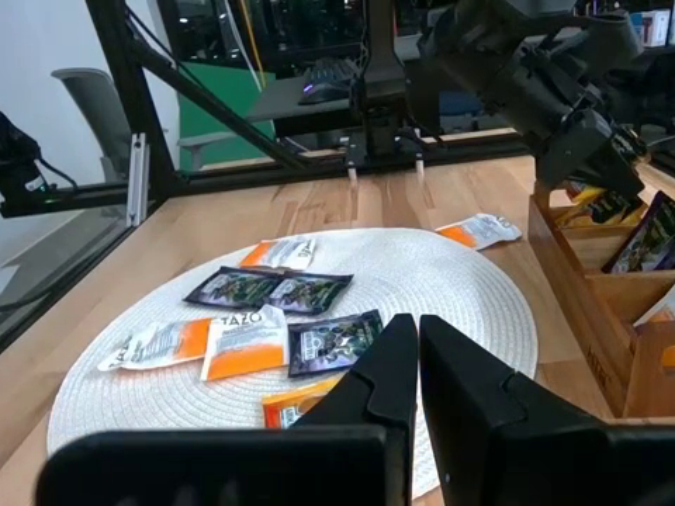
i need the depth for the brown wooden tray at (x=653, y=331)
[cm] -> 22.4 cm
What's the z-distance of pixel (x=367, y=47) from the camera? [cm] -> 62.9 cm
How far apart are pixel (x=328, y=266) and the brown wooden tray at (x=653, y=331) in real space, point to point? [cm] -> 31.0 cm
